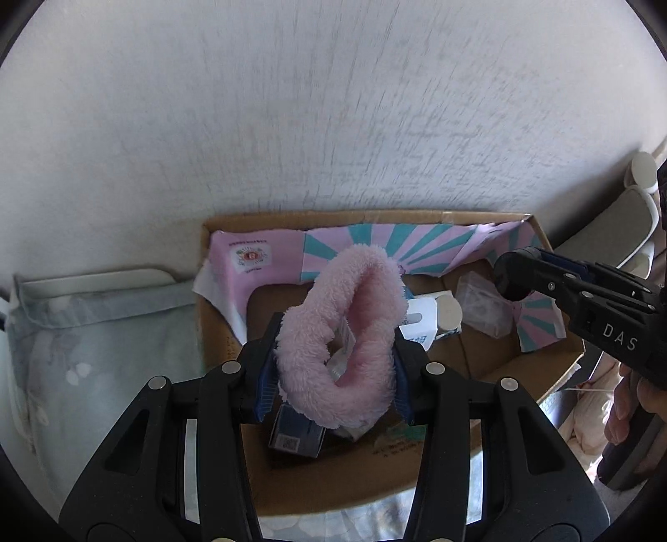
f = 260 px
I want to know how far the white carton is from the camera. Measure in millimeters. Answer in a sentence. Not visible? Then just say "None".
The distance from the camera to the white carton is 162 millimeters.
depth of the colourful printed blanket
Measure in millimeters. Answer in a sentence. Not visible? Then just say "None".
None
